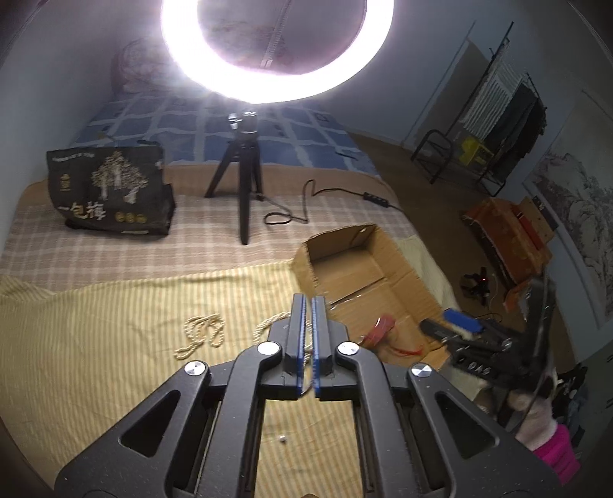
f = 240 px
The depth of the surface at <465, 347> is 16.4 cm.
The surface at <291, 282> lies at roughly 35.0 cm from the camera.
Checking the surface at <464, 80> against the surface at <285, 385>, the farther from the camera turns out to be the surface at <464, 80>.
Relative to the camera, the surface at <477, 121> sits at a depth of 135.5 cm.
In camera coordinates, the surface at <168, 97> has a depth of 65.2 cm.
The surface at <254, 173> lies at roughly 38.3 cm from the camera.
